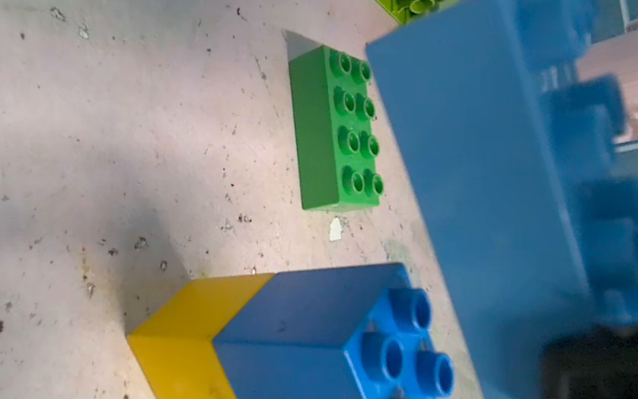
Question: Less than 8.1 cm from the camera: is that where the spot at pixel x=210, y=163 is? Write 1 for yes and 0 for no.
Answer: 0

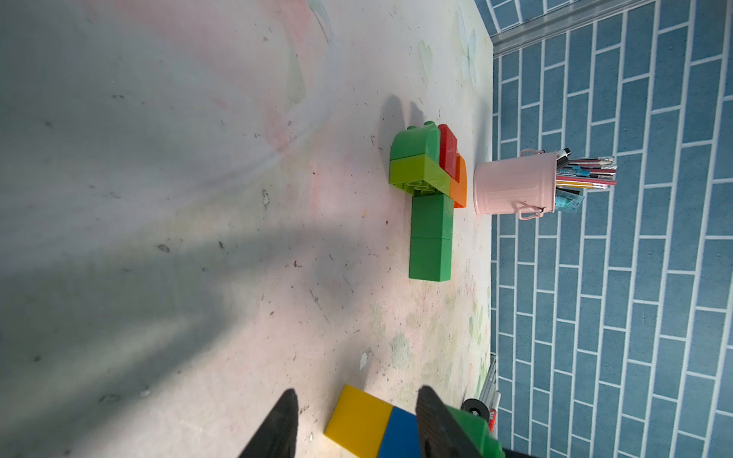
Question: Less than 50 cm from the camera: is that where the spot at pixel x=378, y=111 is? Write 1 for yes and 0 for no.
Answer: 1

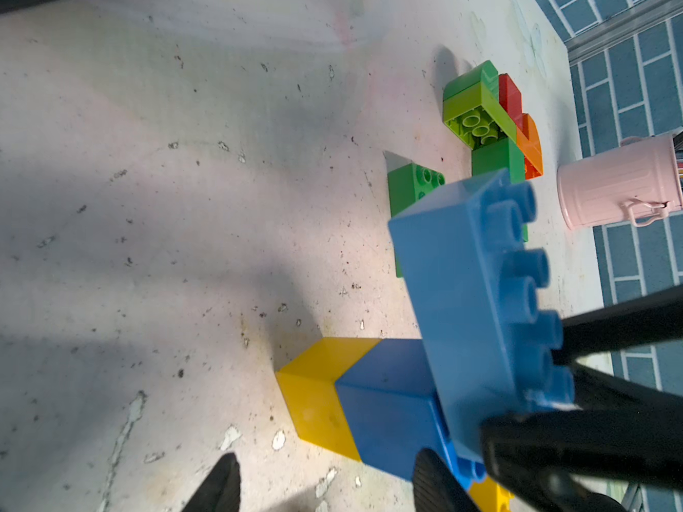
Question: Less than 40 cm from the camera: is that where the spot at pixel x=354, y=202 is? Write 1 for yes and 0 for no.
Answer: 1

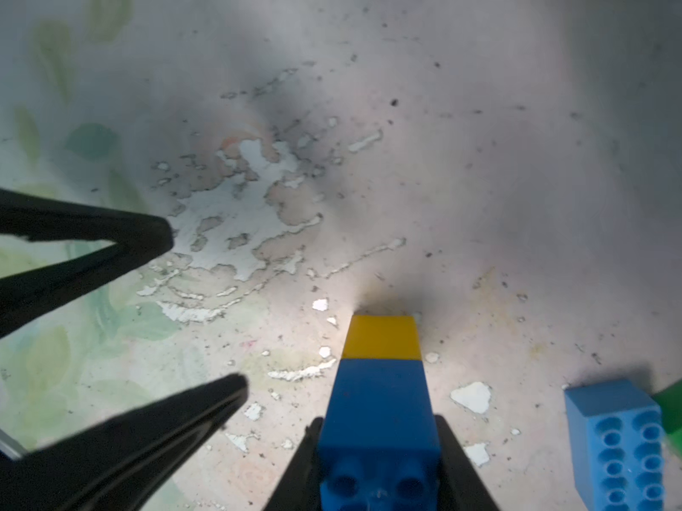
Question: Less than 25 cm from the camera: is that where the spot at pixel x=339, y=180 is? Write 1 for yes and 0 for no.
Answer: 1

